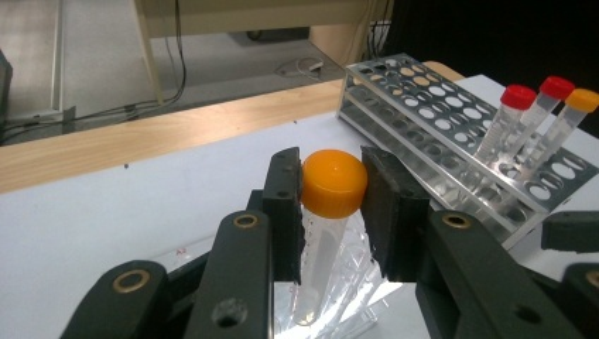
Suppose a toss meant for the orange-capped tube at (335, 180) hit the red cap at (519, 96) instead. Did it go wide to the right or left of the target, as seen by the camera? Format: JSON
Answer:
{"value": "right"}
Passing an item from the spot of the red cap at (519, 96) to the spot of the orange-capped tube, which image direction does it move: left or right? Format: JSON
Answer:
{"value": "left"}
